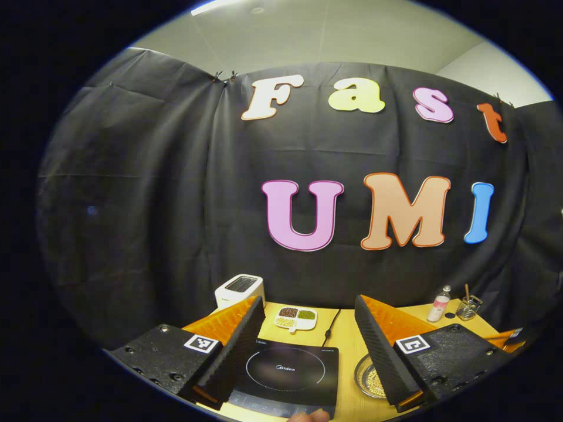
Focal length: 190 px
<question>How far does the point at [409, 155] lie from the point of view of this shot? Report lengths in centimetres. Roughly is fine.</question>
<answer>53 centimetres</answer>
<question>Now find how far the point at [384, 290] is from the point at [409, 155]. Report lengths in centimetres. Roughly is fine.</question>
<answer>61 centimetres</answer>
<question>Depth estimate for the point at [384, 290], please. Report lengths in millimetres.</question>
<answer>603 millimetres</answer>
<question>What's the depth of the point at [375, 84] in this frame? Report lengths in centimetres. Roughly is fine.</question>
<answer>57 centimetres</answer>
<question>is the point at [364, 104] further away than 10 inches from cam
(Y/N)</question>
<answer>Y</answer>
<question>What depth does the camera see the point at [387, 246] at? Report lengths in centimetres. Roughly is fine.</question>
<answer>58 centimetres</answer>
